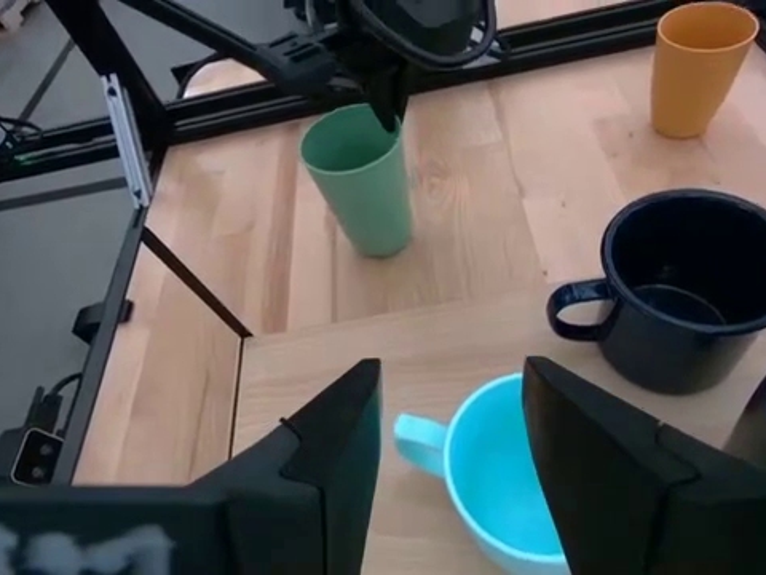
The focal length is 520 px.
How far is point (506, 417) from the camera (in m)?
0.274
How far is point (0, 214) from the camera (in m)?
2.164
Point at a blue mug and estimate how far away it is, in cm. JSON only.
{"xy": [474, 452], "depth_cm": 27.3}
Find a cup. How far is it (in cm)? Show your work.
Location: (351, 152)
Edges: (332, 113), (408, 242)
Size in the image = √((408 − 332)² + (242 − 113)²) = 150 px
True size ≈ 13.4 cm
Depth = focal length × true size ÷ size in the image = 520 × 13.4 ÷ 150 = 46.5 cm
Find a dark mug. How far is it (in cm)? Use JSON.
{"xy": [706, 280], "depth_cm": 34.4}
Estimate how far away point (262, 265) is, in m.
0.523
